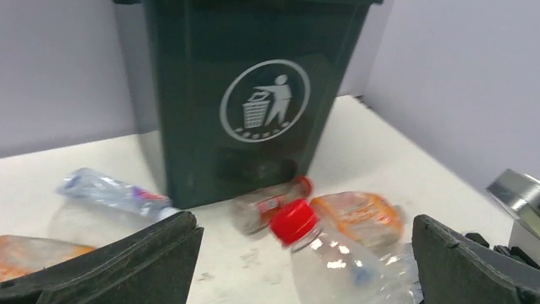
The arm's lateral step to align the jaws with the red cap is 9mm left.
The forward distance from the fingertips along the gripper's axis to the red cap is 44mm.
